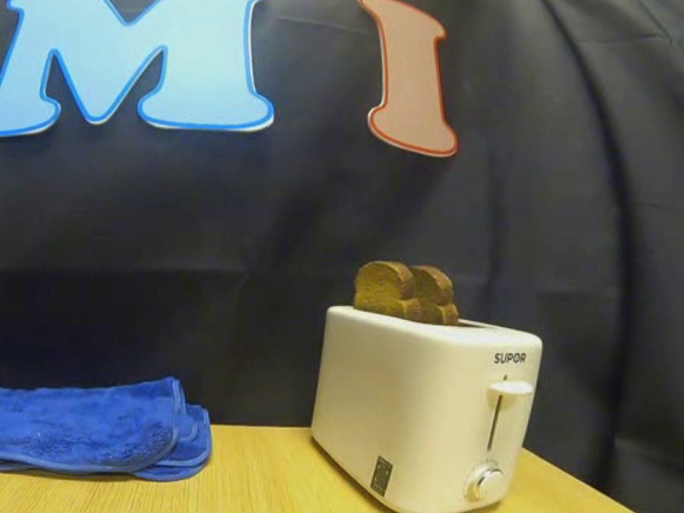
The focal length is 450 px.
Prompt: Which of the two, the spot at pixel [487, 175] or the folded blue towel at pixel [31, 426], is further from the camera? Reply in plain English.
Response: For the spot at pixel [487, 175] versus the folded blue towel at pixel [31, 426], the deeper object is the spot at pixel [487, 175].

Prompt: Which of the two, the white toaster at pixel [422, 411] or the spot at pixel [515, 324], is further from the camera? Reply in plain English.
Response: For the white toaster at pixel [422, 411] versus the spot at pixel [515, 324], the deeper object is the spot at pixel [515, 324].

Prompt: Which of the two, the spot at pixel [57, 469] or the spot at pixel [128, 131], is further from the camera? Reply in plain English.
Response: For the spot at pixel [57, 469] versus the spot at pixel [128, 131], the deeper object is the spot at pixel [128, 131].

Prompt: Which of the two, the spot at pixel [160, 345] or the spot at pixel [316, 276], is further from the camera? Reply in plain English.
Response: For the spot at pixel [160, 345] versus the spot at pixel [316, 276], the deeper object is the spot at pixel [316, 276].

Prompt: What's the as-the-crow-flies distance from the white toaster at pixel [422, 411] to the folded blue towel at pixel [31, 426]? Reply in plain English.
Response: Measured point to point, the white toaster at pixel [422, 411] and the folded blue towel at pixel [31, 426] are 33.2 cm apart.

Prompt: I'd like the distance from the camera to the spot at pixel [447, 193]. Reply in plain English.
Response: The spot at pixel [447, 193] lies at roughly 58.5 cm from the camera.

Prompt: Estimate the true distance between the spot at pixel [160, 345] and the spot at pixel [487, 175]. Reply in plain English.
Response: A string stretched from the spot at pixel [160, 345] to the spot at pixel [487, 175] would measure 51.8 cm.

